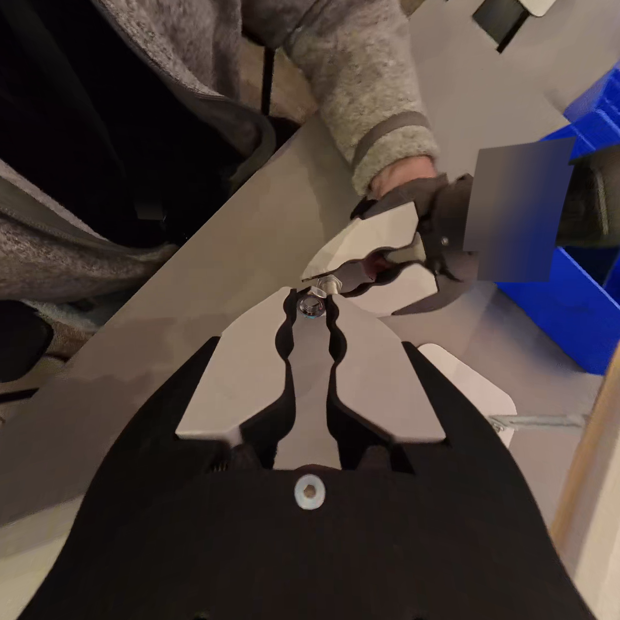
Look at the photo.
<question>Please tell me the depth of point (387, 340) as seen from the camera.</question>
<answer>The camera sees point (387, 340) at a depth of 3.7 in.</answer>
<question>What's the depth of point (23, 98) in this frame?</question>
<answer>In this image, the depth of point (23, 98) is roughly 5.6 in.</answer>
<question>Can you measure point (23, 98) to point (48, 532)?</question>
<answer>The distance separating point (23, 98) and point (48, 532) is roughly 12.3 in.</answer>
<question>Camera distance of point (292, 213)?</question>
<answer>Along the camera's viewing axis, point (292, 213) is 12.3 in out.</answer>
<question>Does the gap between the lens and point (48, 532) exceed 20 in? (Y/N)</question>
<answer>N</answer>
